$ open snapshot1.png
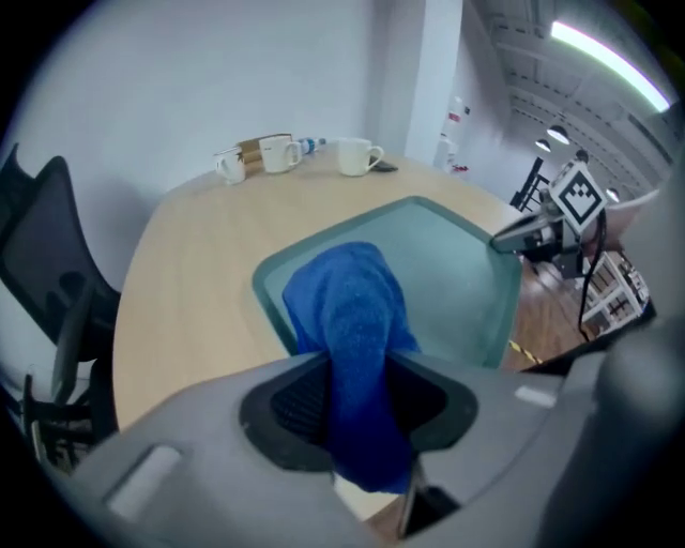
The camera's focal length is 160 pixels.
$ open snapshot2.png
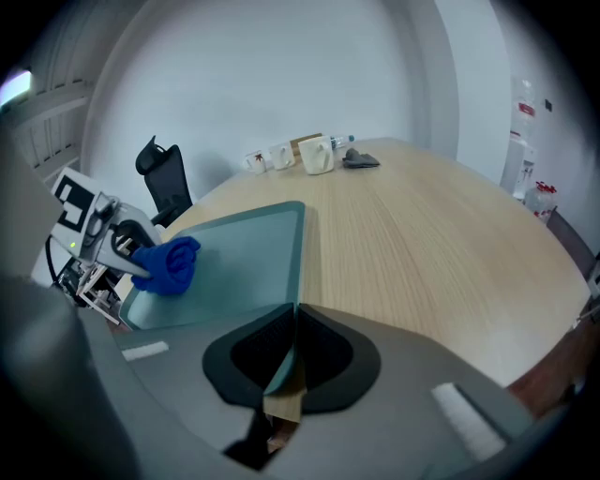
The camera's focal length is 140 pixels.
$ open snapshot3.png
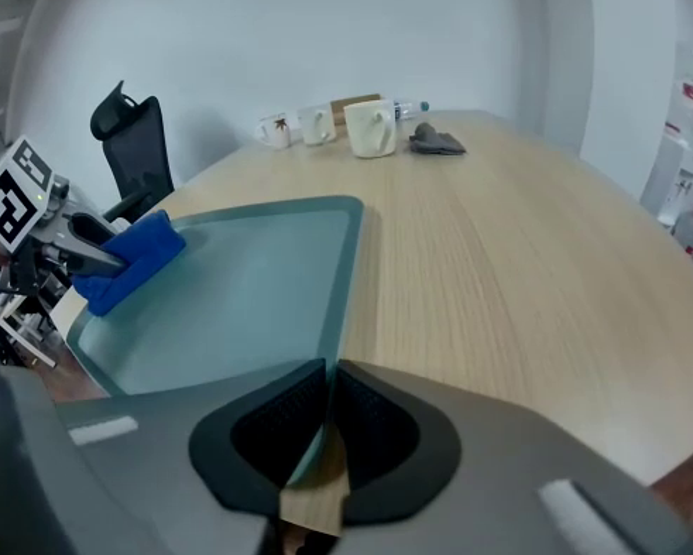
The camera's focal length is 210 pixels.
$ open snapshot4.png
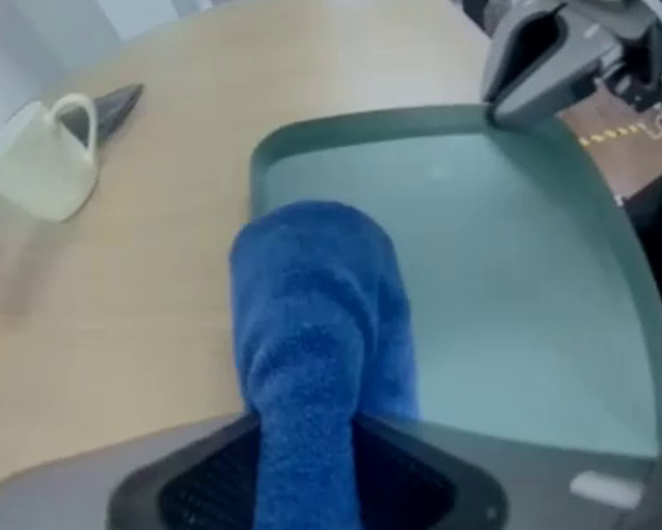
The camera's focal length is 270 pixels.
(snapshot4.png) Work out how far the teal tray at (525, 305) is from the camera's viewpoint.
13.4 centimeters
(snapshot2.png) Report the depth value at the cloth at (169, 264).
15.3 centimeters
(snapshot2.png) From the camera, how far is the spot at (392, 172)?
25.9 centimeters
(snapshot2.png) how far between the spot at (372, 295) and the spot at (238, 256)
16.1 centimeters
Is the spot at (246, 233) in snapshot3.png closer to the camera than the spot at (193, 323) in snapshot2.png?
No
